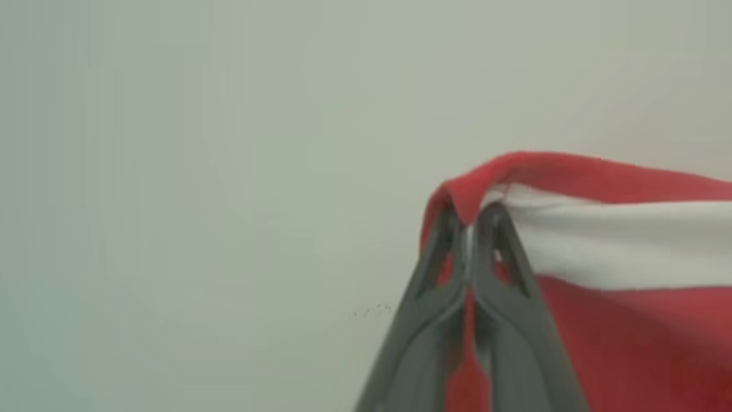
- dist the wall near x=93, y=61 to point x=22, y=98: 1.9 inches
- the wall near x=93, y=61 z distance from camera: 14.2 inches
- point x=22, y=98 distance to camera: 14.0 inches
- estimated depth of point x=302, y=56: 14.7 inches
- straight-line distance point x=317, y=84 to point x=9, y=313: 9.4 inches
